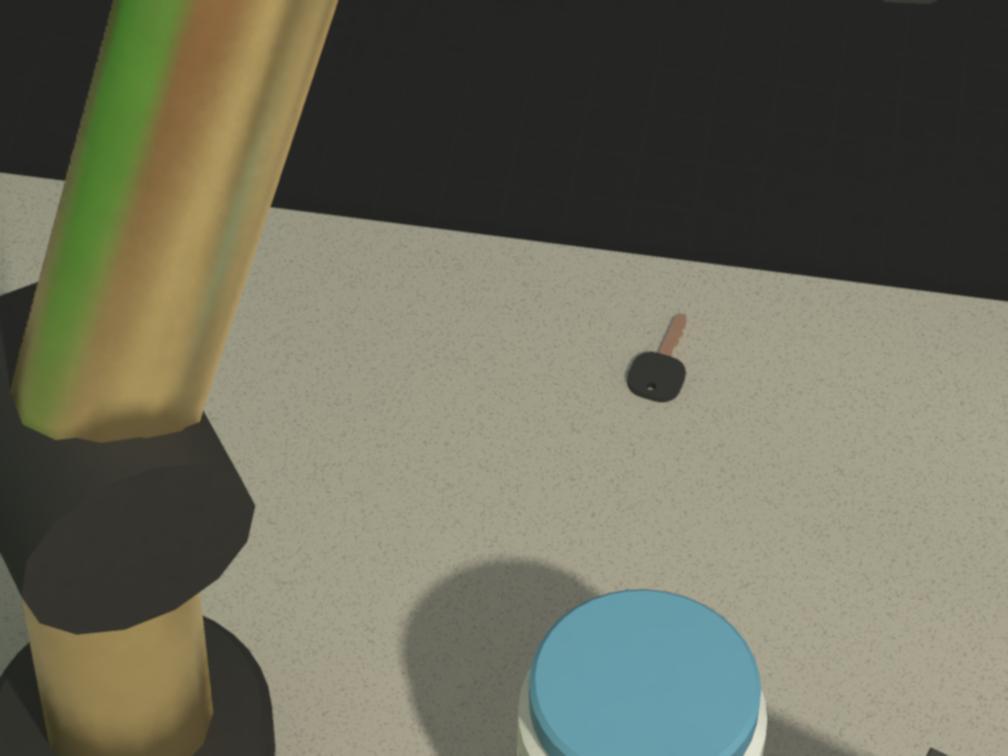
Order the spot at pixel (660, 607) and the spot at pixel (97, 230) by distance to the camera: which is closest?
the spot at pixel (97, 230)

Order the spot at pixel (364, 451) and the spot at pixel (15, 489) by distance to the camera: which is closest?
the spot at pixel (15, 489)

Order the spot at pixel (183, 110) and the spot at pixel (155, 649) by distance to the camera: which is closest?
the spot at pixel (183, 110)

